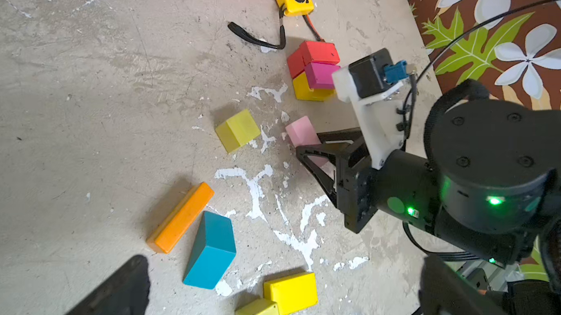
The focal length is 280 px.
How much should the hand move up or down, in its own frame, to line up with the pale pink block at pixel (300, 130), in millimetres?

down: 76 mm

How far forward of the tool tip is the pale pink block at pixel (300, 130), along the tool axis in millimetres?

232 mm

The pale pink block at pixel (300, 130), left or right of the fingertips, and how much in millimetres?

right: 22 mm

